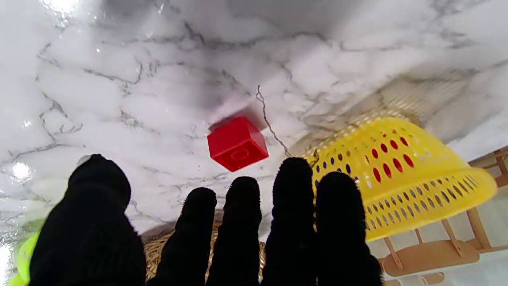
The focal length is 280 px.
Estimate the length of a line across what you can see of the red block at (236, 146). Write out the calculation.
True size ≈ 3.5 cm
Endpoints: (227, 123), (245, 166)
Size in pixels = √((245 − 227)² + (166 − 123)²) = 47 px
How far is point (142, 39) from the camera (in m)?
0.13
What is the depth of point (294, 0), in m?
0.12
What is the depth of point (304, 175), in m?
0.11
